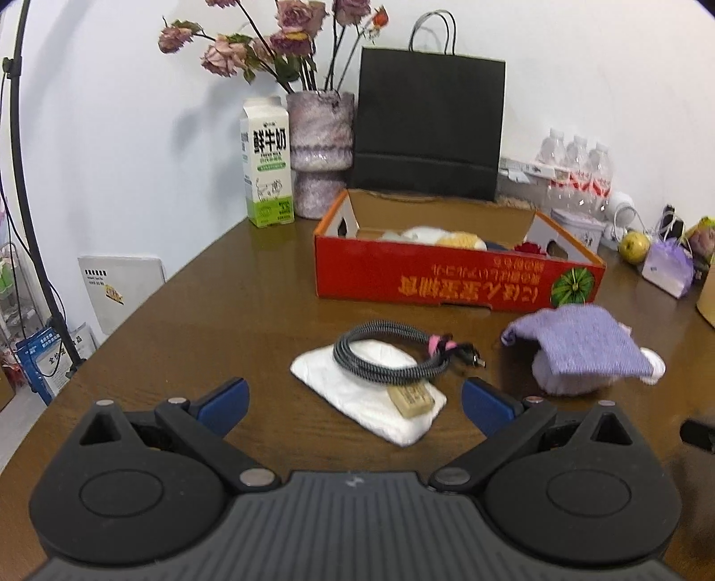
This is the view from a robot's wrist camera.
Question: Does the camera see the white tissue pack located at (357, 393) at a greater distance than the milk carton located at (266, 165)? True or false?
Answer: False.

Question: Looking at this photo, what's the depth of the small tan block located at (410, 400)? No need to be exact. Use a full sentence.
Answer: The camera is separated from the small tan block located at (410, 400) by 214 millimeters.

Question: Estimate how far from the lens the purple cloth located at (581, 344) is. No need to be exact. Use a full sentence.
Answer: Measured from the camera, the purple cloth located at (581, 344) is 198 millimeters away.

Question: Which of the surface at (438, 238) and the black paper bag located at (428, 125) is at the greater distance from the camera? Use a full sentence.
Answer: Between the surface at (438, 238) and the black paper bag located at (428, 125), the more distant from the lens is the black paper bag located at (428, 125).

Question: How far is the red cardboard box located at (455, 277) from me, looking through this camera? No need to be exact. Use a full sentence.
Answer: The depth of the red cardboard box located at (455, 277) is 333 millimeters.

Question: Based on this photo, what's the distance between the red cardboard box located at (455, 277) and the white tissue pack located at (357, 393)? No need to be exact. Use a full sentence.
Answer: The Euclidean distance from the red cardboard box located at (455, 277) to the white tissue pack located at (357, 393) measures 169 millimeters.

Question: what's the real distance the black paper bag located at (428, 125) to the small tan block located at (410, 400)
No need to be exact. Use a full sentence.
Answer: The real-world distance between the black paper bag located at (428, 125) and the small tan block located at (410, 400) is approximately 482 millimeters.

